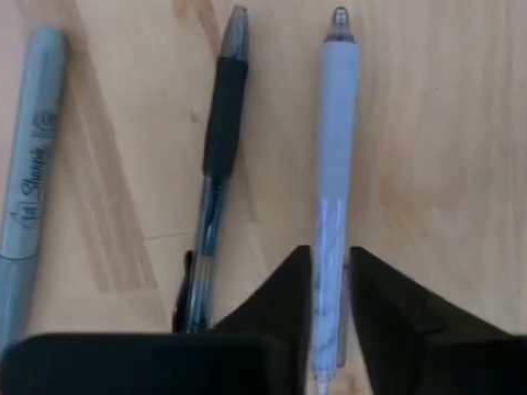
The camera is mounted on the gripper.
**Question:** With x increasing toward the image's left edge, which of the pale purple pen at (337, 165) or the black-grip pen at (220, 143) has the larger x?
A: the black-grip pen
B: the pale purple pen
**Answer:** A: the black-grip pen

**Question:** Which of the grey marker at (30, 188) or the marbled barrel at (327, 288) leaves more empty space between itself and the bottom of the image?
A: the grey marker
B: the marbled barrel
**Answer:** A: the grey marker

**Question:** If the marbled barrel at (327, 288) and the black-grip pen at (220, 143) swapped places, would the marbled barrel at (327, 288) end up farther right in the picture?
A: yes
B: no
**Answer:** B: no

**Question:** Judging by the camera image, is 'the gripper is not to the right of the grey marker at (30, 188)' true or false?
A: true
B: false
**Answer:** B: false

